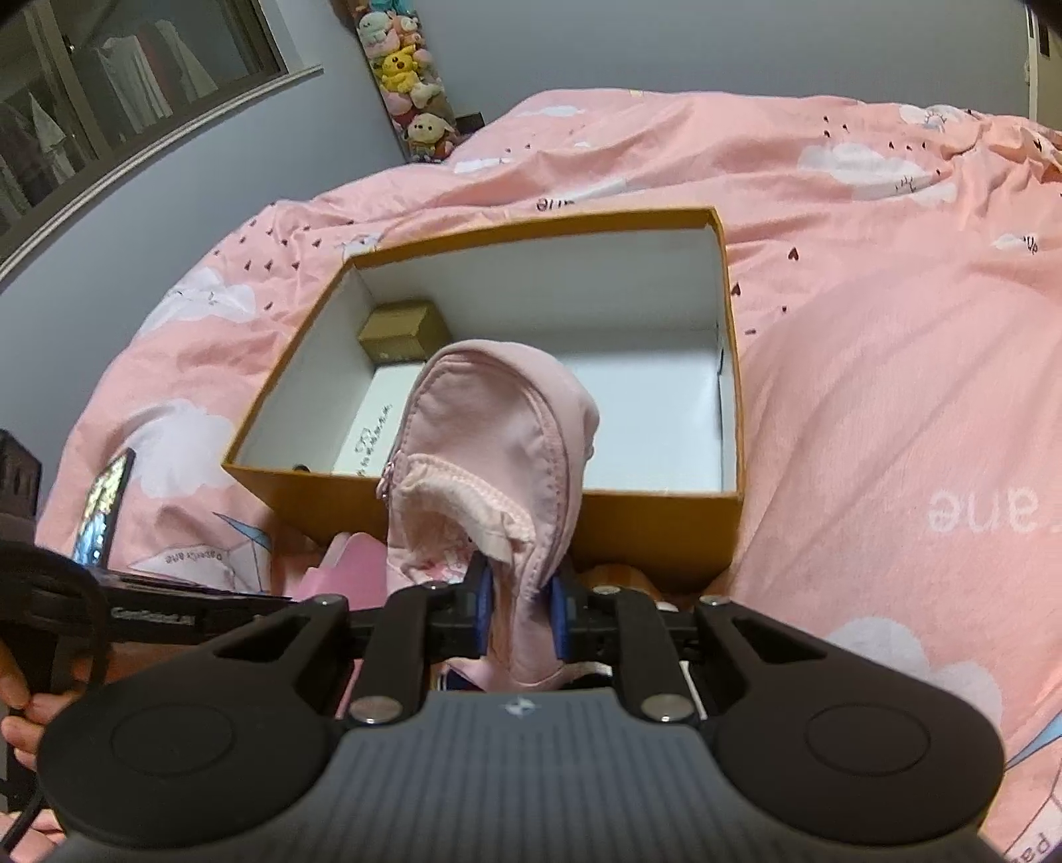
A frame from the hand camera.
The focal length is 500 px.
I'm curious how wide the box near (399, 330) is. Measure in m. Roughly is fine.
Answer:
0.08 m
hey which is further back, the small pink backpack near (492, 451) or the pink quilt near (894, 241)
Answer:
the pink quilt
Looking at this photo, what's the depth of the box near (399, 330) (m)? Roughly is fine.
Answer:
0.40 m
